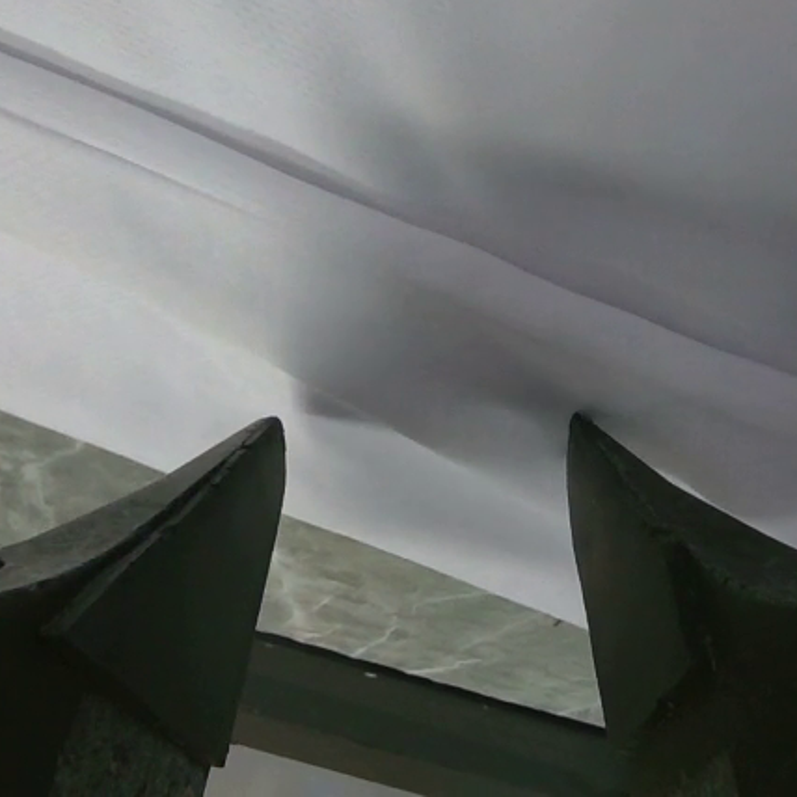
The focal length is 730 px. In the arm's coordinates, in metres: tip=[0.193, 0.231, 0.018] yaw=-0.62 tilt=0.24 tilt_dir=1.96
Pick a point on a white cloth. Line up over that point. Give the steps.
White cloth: pixel (447, 177)
Going straight down, the gripper lands at: (430, 414)
Error right in the picture ≈ 0.005 m
Error up in the picture ≈ 0.056 m
Picture right, in the arm's axes = (cos(yaw), sin(yaw)) = (cos(-0.62), sin(-0.62)) = (0.814, -0.581)
Picture up, in the arm's axes = (-sin(yaw), cos(yaw)) = (0.581, 0.814)
Move = error right × picture right + error up × picture up = 0.005 × (0.814, -0.581) + 0.056 × (0.581, 0.814) = (0.037, 0.043) m
Target = tip + move = (0.193, 0.231) + (0.037, 0.043) = (0.230, 0.274) m
Distance to move = √(0.037² + 0.043²) = 0.057 m
Already lined up (within 0.02 m)? 0.057 ≥ 0.02, so no
